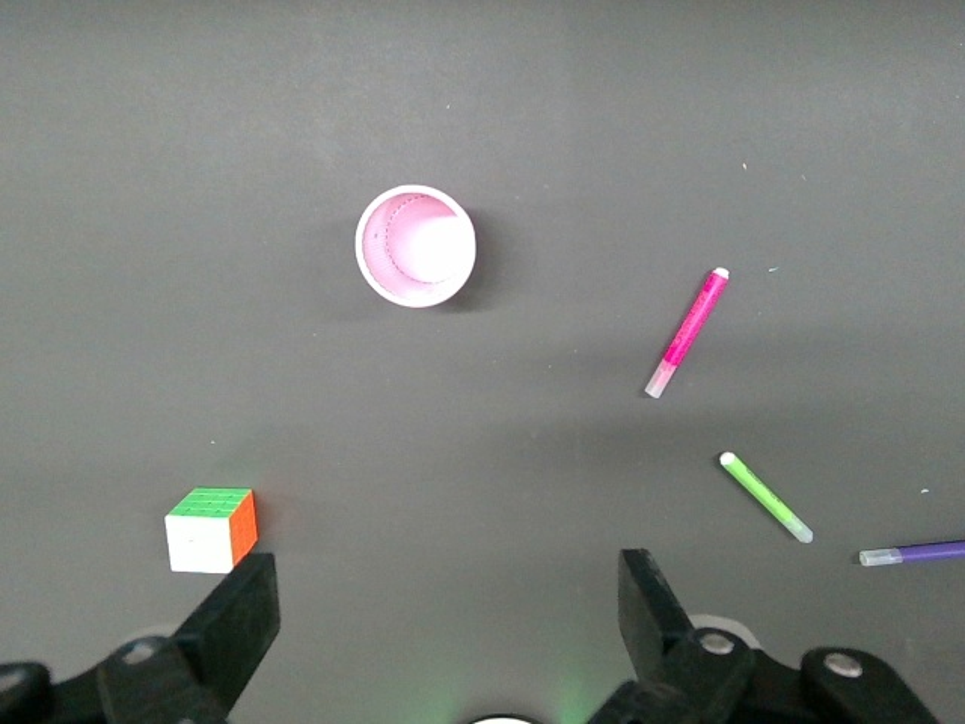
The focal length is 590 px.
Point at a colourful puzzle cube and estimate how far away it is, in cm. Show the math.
Pixel: (213, 528)
Opposite edges: (166, 530), (258, 530)
Size in the image = 258 - 166 = 92 px
Real size ≈ 8.5 cm
Distance = focal length × real size / size in the image = 590 × 8.5 / 92 = 54.5 cm
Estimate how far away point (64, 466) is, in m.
0.599
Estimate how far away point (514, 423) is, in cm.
57.6
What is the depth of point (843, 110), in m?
0.495
